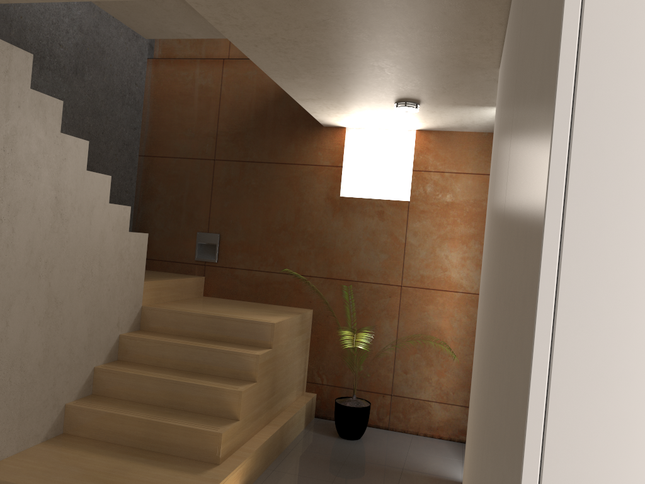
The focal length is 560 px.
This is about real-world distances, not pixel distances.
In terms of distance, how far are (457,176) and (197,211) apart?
2.35 metres

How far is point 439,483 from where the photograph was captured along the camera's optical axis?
370 cm

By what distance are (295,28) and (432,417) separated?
3287 millimetres

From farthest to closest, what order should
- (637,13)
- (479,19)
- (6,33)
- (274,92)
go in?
1. (274,92)
2. (6,33)
3. (479,19)
4. (637,13)

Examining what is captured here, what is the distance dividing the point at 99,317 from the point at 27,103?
4.72 feet

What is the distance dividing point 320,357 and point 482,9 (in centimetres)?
328

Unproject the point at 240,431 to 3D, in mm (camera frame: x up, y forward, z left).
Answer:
(-1163, 3433, 505)

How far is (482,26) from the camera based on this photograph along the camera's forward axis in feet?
8.07

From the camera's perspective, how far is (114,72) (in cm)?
487

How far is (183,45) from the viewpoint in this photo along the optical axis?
211 inches

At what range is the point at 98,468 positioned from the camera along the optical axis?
2.98 meters

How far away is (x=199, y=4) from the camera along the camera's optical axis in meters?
2.50

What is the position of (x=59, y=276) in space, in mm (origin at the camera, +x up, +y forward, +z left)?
(-206, 3285, 1547)

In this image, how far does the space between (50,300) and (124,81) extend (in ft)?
8.31

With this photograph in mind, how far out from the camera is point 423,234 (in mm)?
4643

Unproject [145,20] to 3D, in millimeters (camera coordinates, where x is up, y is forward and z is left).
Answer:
(1414, 3568, 1128)

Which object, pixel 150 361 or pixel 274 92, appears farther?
pixel 274 92

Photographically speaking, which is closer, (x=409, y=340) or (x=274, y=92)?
(x=409, y=340)

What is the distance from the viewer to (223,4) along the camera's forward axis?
248 cm

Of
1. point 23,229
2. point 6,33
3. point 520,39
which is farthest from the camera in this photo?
point 6,33

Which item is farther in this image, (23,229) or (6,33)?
(6,33)

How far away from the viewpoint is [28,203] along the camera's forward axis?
3.00 metres

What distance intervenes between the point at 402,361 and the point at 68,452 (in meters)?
2.59
